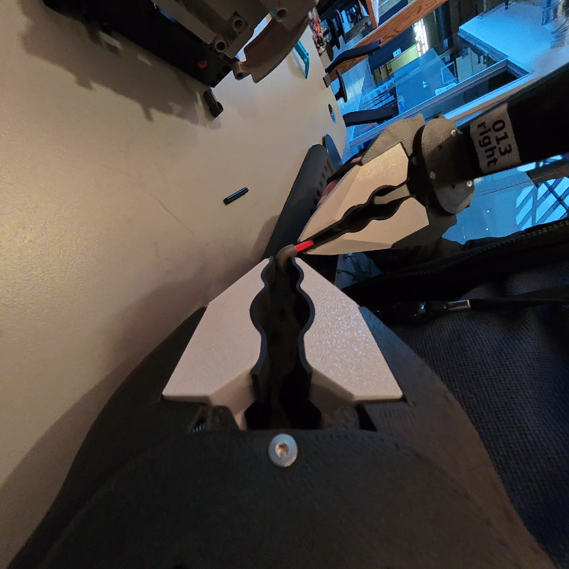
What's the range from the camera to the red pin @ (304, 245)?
approximately 0.152 m
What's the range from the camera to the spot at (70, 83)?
approximately 0.111 m
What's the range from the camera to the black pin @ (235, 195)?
approximately 0.185 m
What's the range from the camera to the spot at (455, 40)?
approximately 4.366 m
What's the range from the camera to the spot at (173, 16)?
approximately 0.126 m
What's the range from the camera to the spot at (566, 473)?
approximately 0.131 m
